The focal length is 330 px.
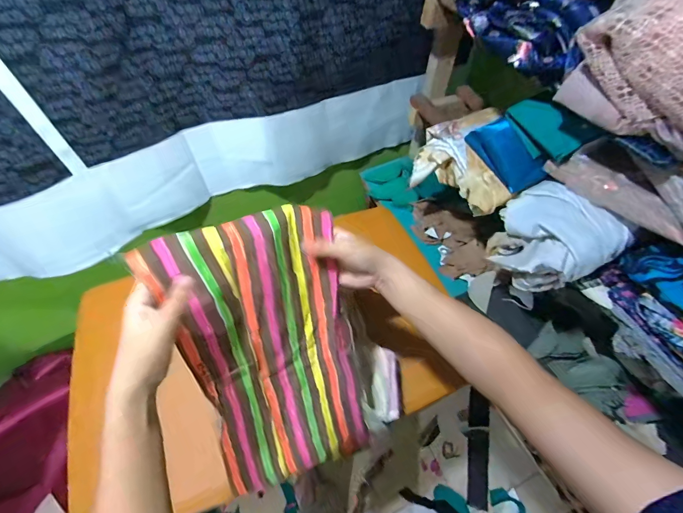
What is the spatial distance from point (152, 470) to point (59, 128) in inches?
27.38

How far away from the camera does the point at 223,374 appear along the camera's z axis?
44.1cm

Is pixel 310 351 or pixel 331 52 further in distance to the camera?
pixel 331 52

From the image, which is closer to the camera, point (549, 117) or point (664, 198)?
point (664, 198)

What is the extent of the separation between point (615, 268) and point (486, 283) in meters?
0.311

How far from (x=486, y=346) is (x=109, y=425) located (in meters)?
0.362

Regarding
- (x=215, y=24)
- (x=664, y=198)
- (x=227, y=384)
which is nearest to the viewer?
(x=227, y=384)

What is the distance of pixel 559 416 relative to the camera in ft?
1.016

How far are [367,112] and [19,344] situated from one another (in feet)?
5.575

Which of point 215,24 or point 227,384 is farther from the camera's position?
point 215,24

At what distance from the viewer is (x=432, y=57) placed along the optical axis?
876 millimetres

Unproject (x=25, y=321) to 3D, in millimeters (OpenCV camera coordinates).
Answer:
(-1337, 277, 1412)

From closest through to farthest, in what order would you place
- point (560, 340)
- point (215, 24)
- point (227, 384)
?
1. point (227, 384)
2. point (215, 24)
3. point (560, 340)

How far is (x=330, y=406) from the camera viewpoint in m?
0.521

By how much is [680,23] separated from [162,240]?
59.0cm

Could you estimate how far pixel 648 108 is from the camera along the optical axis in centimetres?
42.1

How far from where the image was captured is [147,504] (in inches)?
10.67

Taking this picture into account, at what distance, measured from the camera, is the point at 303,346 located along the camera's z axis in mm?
468

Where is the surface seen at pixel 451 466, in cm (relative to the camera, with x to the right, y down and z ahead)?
(38.9, 74.4, 118.1)

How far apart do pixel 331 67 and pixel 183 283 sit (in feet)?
2.395

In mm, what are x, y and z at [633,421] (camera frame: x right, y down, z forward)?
(606, 343, 693)

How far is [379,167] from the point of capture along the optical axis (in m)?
1.132

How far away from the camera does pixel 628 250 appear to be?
0.546 meters
